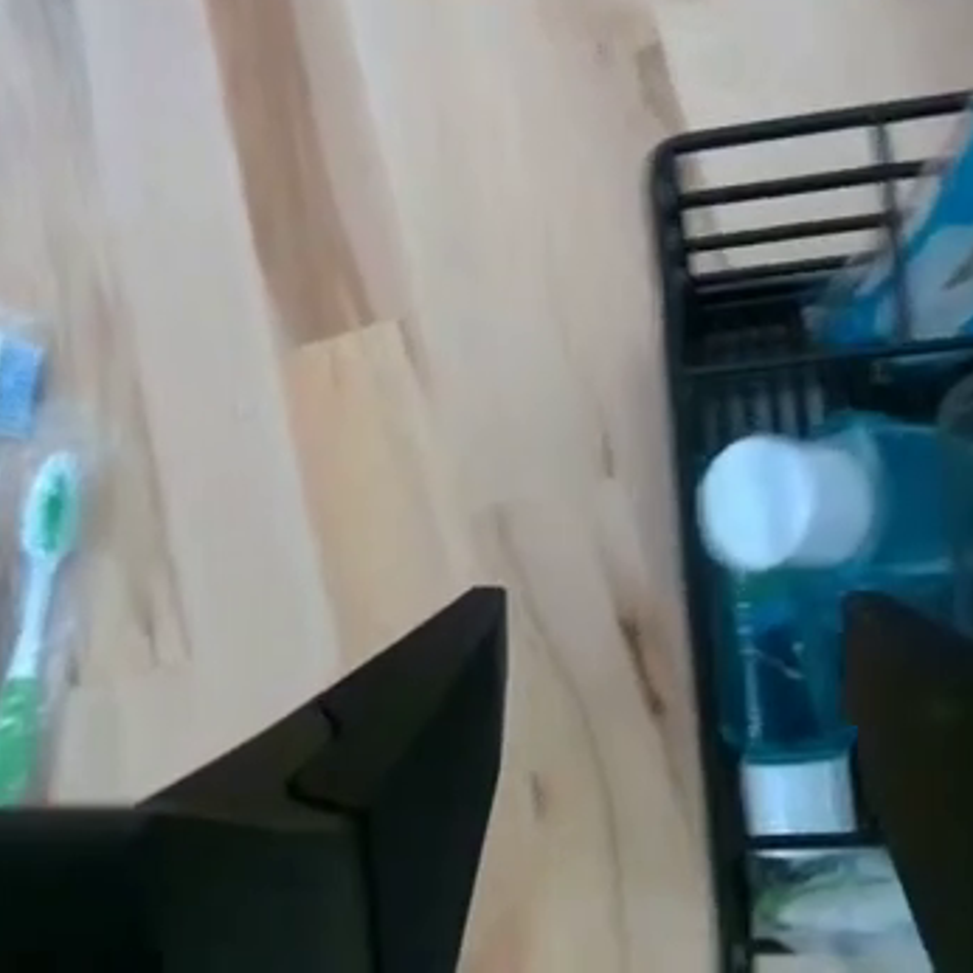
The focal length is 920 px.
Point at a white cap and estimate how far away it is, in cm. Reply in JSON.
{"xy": [791, 496], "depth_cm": 15.2}
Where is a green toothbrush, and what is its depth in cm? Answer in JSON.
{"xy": [54, 499], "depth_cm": 25.9}
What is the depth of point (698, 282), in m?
0.24
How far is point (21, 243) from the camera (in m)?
0.28
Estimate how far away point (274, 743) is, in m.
0.07
